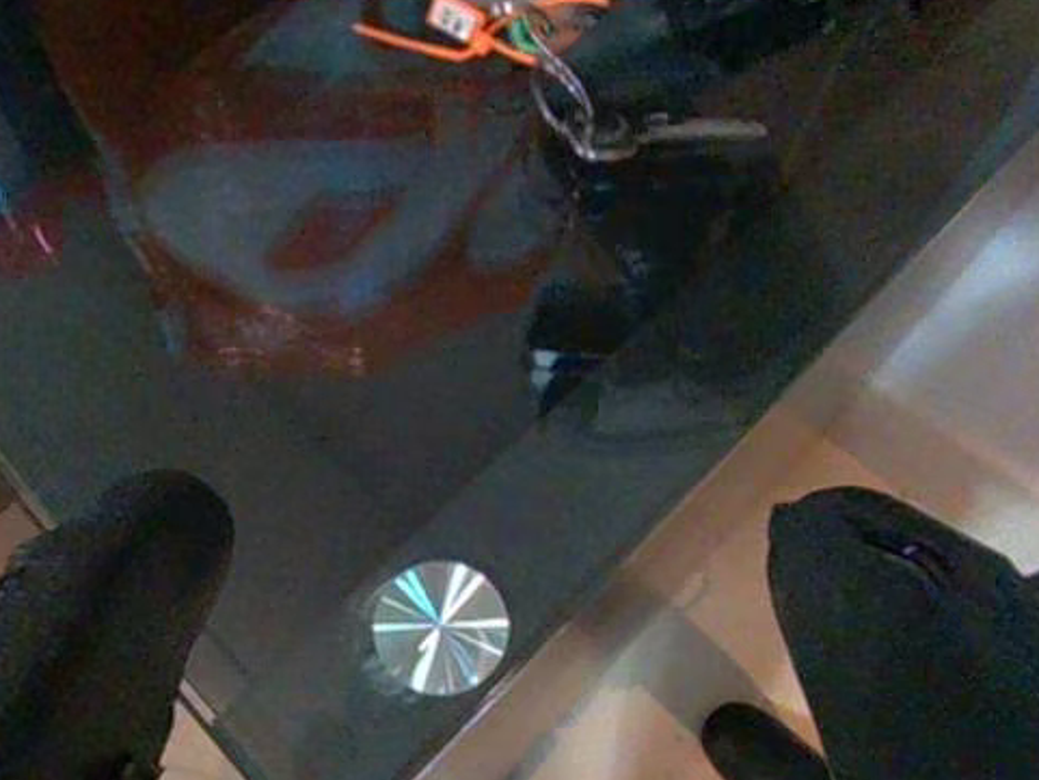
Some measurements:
### Please work out how wide the round silver stud is. Report lengths in m. Just the number.
0.030

### The keys or the round silver stud, which one's closer?
round silver stud

